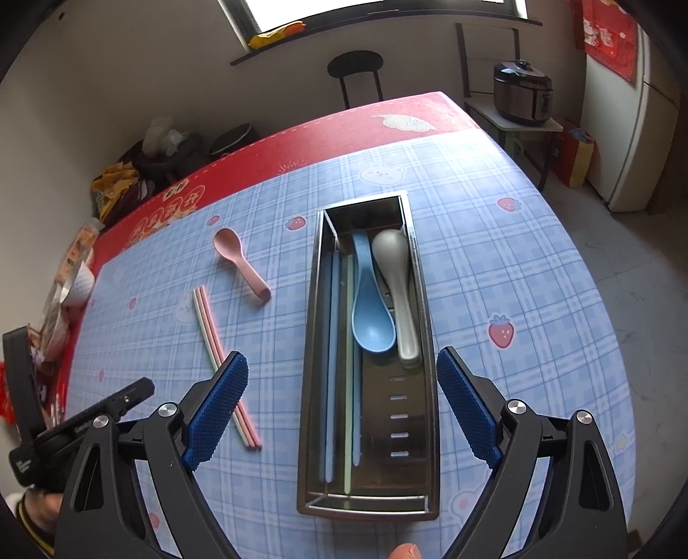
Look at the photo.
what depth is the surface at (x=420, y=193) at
I'd estimate 30.4 centimeters.
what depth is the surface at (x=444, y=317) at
I'd estimate 22.0 centimeters.
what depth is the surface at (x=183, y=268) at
I'd estimate 37.6 centimeters.
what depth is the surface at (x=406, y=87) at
I'd estimate 99.0 centimeters.
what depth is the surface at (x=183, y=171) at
I'd estimate 116.4 centimeters.
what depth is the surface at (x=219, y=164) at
I'd estimate 55.3 centimeters.
